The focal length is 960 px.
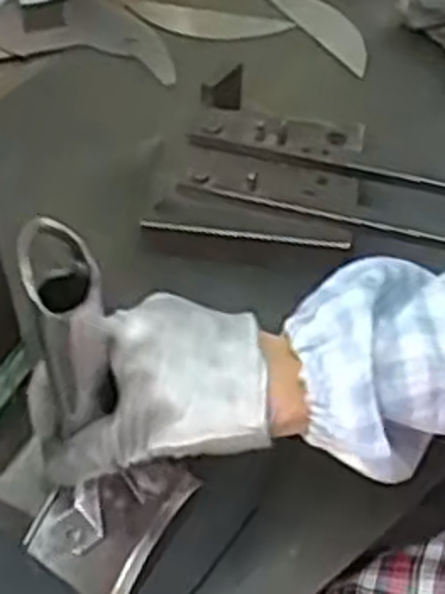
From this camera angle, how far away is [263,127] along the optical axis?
657mm

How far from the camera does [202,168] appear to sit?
642 mm

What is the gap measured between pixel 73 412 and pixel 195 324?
69 millimetres

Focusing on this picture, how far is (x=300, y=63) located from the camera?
77.8cm

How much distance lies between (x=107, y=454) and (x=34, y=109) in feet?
1.245

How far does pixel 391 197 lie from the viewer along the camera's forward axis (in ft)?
2.125

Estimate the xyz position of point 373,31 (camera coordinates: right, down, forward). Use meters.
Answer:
(0.124, -0.219, 0.791)

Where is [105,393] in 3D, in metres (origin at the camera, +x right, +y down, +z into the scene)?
(-0.052, 0.043, 0.433)

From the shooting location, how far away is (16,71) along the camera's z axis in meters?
0.766

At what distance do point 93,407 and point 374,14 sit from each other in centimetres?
51.3

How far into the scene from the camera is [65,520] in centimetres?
47.4

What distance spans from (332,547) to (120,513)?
0.118 metres

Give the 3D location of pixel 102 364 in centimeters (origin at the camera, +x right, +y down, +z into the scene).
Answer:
(-5.3, 3.0, 42.9)

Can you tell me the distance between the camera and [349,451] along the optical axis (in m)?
0.428

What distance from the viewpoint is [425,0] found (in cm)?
75.8

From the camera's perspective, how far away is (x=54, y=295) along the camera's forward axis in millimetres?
386

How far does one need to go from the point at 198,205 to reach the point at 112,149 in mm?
105
